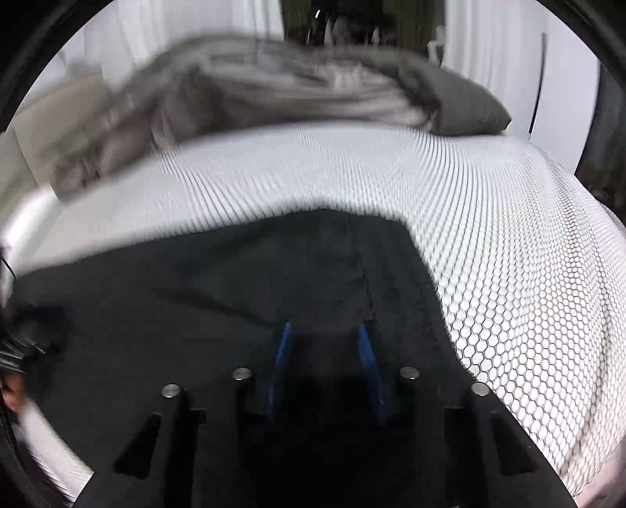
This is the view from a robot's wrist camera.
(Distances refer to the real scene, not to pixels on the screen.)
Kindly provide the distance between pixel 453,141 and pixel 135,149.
~96.5 cm
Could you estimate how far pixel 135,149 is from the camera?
Its depth is about 55.9 cm.
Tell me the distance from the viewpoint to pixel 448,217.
The camera is 26.3 cm from pixel 448,217.
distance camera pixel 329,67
It's roughly 51.8 cm from the lens.
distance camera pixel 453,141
Around 49.3 cm.
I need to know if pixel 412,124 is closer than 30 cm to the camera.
no
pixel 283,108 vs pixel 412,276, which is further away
My answer is pixel 283,108.
